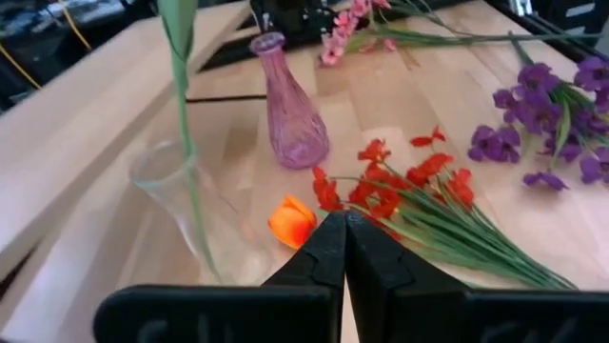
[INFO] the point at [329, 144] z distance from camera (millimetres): 389
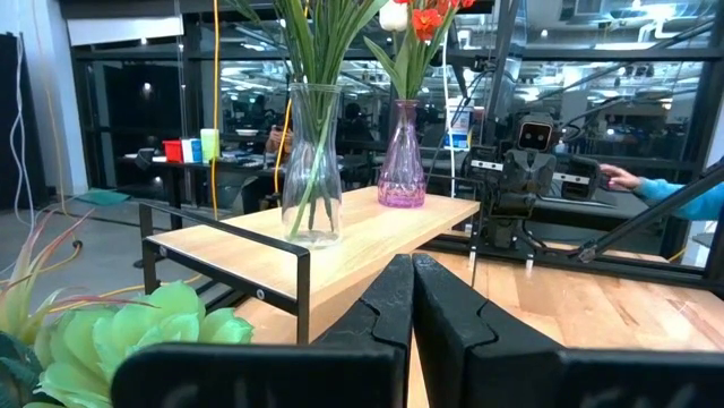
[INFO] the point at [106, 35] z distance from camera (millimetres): 3667
